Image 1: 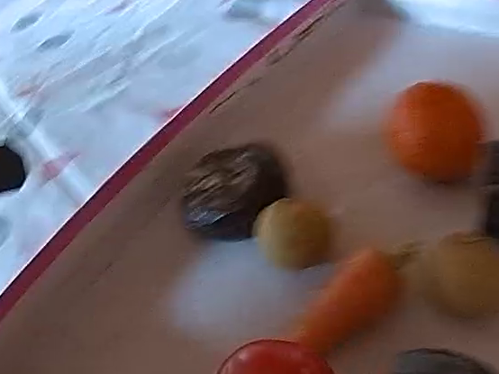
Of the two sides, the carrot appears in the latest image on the right.
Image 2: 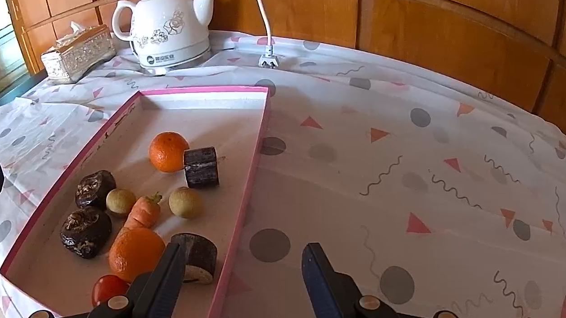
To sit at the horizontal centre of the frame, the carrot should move right.
